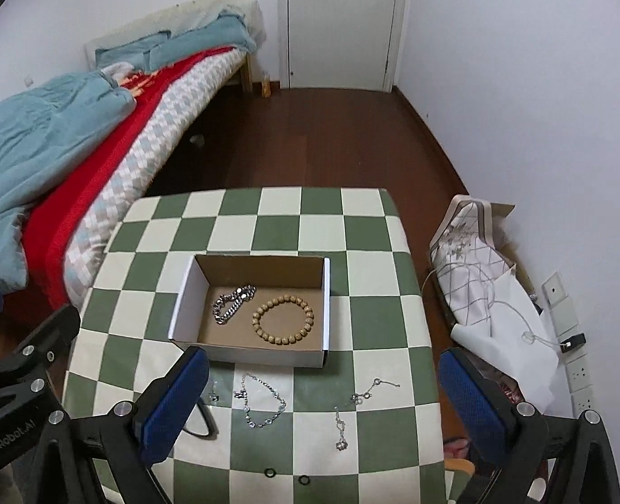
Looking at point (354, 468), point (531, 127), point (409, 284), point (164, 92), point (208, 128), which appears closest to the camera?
point (354, 468)

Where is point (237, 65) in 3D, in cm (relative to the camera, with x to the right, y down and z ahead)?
(-45.6, -116.2, 139.9)

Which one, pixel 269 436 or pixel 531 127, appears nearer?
pixel 269 436

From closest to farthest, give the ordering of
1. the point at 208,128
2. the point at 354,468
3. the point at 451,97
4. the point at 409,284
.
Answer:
the point at 354,468 < the point at 409,284 < the point at 451,97 < the point at 208,128

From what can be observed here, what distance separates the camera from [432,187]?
125.1 cm

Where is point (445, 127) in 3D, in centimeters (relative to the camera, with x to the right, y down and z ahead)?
(71.8, -68.7, 126.5)

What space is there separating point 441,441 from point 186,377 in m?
0.330

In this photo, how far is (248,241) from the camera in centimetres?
45.0

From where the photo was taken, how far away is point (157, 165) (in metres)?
0.688

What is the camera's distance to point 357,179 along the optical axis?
126.2cm

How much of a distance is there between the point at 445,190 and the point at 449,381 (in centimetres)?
135.7

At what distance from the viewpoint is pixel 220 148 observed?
1449mm

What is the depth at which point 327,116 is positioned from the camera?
1.681m

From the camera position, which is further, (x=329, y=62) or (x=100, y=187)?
(x=329, y=62)

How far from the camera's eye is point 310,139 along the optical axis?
1483 millimetres

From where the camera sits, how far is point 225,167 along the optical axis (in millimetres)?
1329

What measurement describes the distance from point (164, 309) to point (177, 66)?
1488 mm

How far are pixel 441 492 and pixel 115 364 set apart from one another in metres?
0.480

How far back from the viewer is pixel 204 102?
1.004 meters

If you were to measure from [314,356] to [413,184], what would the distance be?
1170 millimetres

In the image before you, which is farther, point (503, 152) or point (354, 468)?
point (503, 152)

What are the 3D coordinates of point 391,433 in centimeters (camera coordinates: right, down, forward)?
(9.5, 21.6, 27.0)

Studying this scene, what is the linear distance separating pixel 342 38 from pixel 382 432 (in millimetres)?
2347
